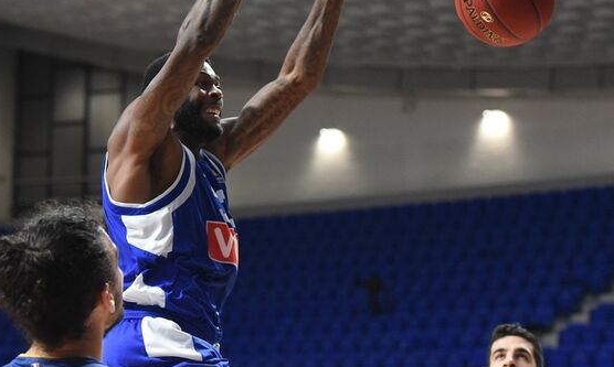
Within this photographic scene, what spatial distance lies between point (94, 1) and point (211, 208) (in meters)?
12.2

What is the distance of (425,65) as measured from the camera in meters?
16.9

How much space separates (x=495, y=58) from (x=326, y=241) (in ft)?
10.4

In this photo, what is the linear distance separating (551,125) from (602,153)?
2.55ft

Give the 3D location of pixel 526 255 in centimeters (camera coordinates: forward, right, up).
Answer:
(1515, 254, -83)

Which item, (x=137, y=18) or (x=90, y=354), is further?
(x=137, y=18)

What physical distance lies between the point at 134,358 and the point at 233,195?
15.2 metres

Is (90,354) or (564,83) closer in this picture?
(90,354)

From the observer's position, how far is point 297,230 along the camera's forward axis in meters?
17.2

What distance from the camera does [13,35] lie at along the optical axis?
18.4m

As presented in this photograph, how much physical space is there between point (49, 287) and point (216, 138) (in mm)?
1531

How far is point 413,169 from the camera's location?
17436 millimetres

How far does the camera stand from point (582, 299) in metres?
14.6

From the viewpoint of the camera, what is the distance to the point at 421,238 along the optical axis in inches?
638

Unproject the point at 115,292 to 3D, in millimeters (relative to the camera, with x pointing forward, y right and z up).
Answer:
(2231, -326, -186)

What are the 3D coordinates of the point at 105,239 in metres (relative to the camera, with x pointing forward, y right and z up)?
(2.23, -0.34, -0.10)

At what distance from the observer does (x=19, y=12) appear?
53.5 feet

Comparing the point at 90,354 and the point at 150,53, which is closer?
the point at 90,354

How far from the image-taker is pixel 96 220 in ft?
7.41

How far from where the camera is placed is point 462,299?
578 inches

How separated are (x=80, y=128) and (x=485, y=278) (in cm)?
685
